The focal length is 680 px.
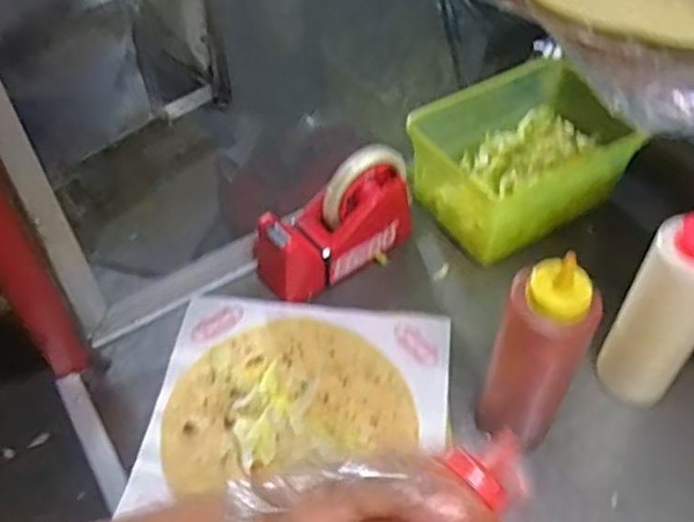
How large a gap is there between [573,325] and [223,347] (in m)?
0.324

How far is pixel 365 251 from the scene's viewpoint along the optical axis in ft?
2.229

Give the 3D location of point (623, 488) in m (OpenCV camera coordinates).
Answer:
(0.223, 0.184, 0.548)

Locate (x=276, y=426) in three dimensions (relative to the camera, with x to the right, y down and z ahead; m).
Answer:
(-0.058, 0.138, 0.564)

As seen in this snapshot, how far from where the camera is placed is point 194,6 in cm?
224.8

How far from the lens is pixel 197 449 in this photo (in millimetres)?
564

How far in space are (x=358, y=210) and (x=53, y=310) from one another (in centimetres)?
29.3

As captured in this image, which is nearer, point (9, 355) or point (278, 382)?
point (278, 382)

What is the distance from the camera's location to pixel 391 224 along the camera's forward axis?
2.257 ft

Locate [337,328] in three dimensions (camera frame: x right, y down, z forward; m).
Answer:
(-0.009, 0.064, 0.645)

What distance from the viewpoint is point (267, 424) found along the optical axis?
22.25 inches

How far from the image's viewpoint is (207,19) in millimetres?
2299

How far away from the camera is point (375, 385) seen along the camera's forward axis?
1.972 ft

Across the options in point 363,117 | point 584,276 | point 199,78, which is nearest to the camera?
point 584,276

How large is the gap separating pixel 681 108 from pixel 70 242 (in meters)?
0.460

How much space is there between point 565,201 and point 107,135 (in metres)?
1.692

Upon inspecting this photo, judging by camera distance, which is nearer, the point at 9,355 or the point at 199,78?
the point at 9,355

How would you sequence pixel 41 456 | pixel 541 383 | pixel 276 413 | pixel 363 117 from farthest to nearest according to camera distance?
pixel 41 456 → pixel 363 117 → pixel 276 413 → pixel 541 383

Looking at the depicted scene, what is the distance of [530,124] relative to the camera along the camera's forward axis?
2.581 feet

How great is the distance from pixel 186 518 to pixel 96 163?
188.8 cm

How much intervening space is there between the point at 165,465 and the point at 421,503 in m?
0.309

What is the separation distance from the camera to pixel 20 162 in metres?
0.470
